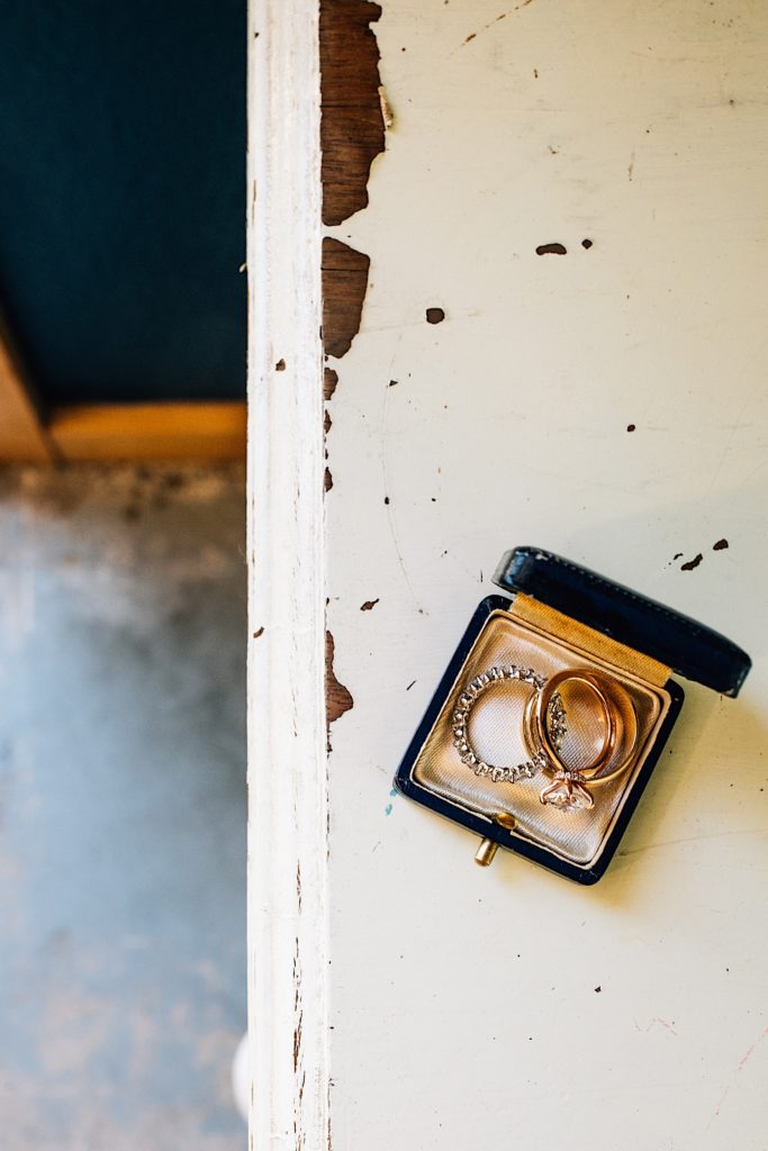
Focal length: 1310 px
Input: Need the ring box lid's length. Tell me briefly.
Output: 4.6 centimeters end to end.
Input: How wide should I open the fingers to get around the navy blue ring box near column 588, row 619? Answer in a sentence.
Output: It's about 4.0 centimeters across.
